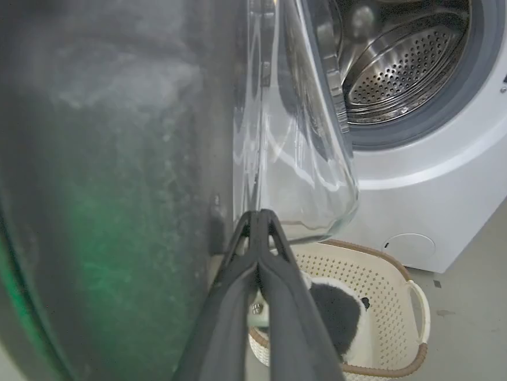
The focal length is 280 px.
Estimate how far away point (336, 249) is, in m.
0.577
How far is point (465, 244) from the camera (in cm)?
60.8
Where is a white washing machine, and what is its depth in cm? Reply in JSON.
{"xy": [447, 149], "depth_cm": 50.0}
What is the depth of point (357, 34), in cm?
73.3
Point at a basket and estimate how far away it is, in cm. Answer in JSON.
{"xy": [375, 275], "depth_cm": 57.8}
